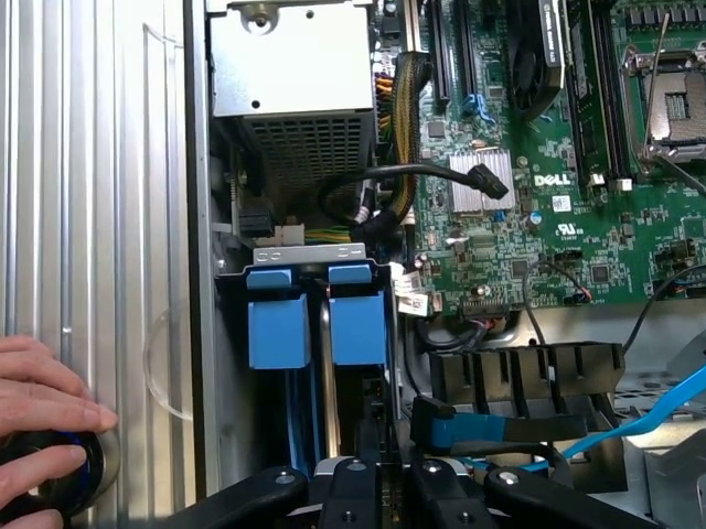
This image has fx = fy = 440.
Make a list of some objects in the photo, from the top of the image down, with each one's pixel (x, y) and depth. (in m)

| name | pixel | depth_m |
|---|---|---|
| black cooling fan | [535, 27] | 0.267 |
| blue cable | [473, 104] | 0.314 |
| metal CPU socket | [677, 119] | 0.327 |
| black power cable | [480, 177] | 0.253 |
| silver heat sink | [464, 198] | 0.313 |
| green motherboard | [619, 243] | 0.318 |
| black power cable | [468, 339] | 0.300 |
| black power cable | [408, 345] | 0.318 |
| blue cable | [694, 385] | 0.194 |

